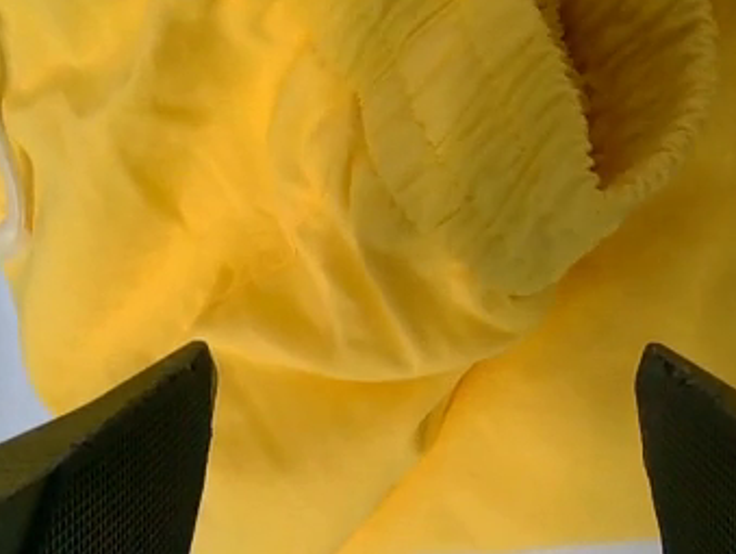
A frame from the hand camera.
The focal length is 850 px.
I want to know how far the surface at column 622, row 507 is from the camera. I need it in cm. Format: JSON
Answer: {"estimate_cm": 20.7}
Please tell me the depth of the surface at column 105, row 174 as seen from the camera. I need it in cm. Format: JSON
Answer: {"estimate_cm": 22.2}
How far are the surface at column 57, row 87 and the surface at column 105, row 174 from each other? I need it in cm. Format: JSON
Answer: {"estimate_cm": 2.8}
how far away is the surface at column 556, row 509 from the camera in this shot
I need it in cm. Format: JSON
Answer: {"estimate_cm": 21.8}
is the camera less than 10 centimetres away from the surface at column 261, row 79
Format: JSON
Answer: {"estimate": false}
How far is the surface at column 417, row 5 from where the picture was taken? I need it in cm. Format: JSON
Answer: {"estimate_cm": 15.7}
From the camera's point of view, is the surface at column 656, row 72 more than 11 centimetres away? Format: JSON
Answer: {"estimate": true}
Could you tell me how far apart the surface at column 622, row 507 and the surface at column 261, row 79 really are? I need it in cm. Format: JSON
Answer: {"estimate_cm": 13.7}
